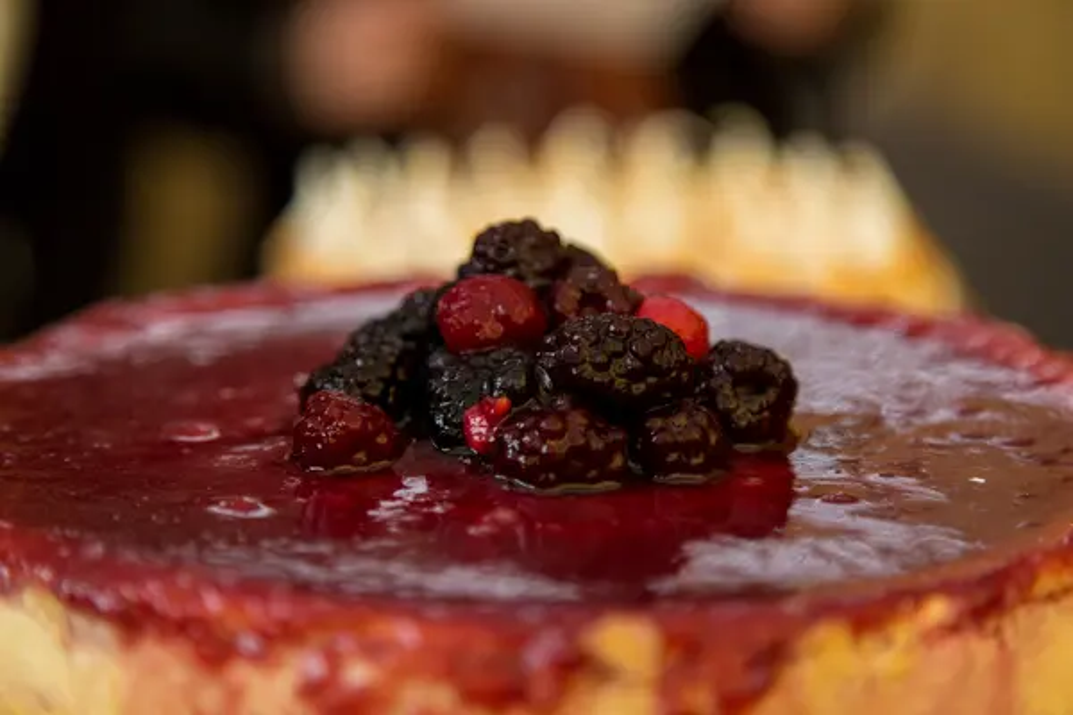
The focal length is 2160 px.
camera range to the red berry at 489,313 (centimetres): 33
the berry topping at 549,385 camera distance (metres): 0.31
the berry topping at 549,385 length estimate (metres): 0.07
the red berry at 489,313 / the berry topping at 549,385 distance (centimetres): 2
